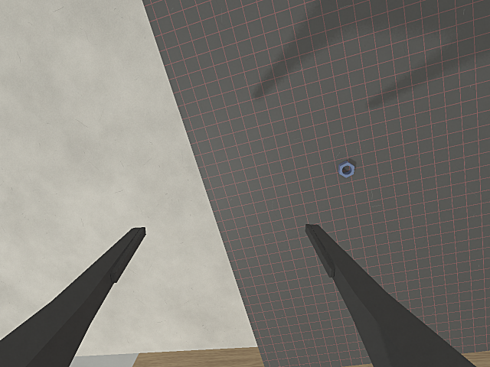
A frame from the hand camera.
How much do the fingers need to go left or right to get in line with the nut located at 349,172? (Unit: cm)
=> Something like 11.2 centimetres right.
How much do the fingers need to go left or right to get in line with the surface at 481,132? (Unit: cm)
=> Something like 22.0 centimetres right.
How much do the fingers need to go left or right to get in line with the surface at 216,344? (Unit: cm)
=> Something like 2.0 centimetres left.
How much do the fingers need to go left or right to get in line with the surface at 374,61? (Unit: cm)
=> Something like 12.3 centimetres right.
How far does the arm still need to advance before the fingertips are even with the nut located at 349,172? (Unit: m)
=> Still 0.119 metres.
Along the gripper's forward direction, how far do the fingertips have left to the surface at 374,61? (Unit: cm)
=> About 11.8 centimetres.
